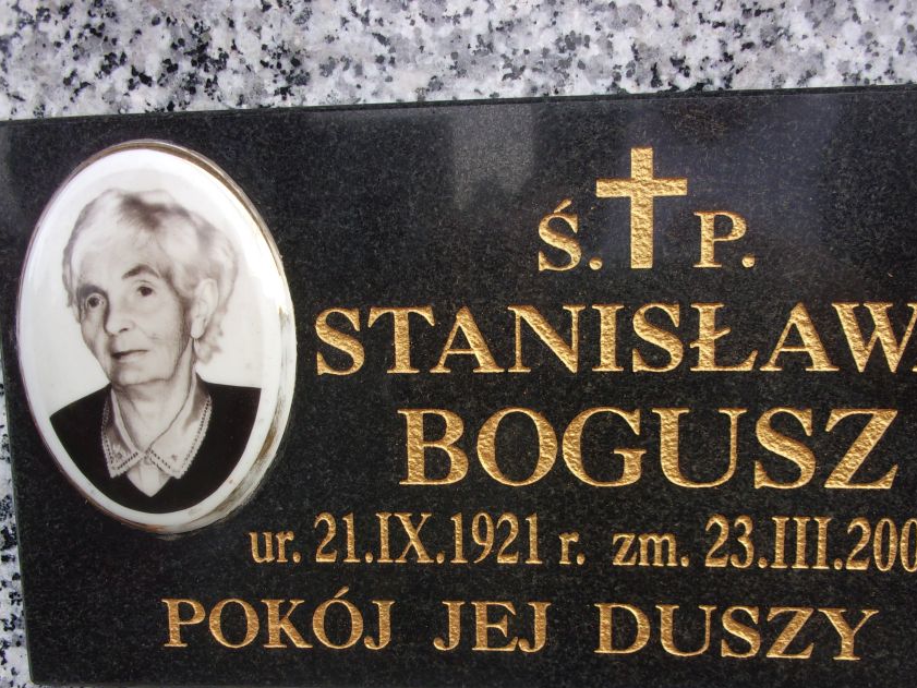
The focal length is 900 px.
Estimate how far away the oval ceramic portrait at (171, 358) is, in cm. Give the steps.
Endpoints: (156, 141), (156, 533)
Physical size ≈ 14.9 cm
Size in the image = 533 − 141 = 392 px
Depth = focal length × physical size / size in the image = 900 × 14.9 / 392 = 34.2 cm
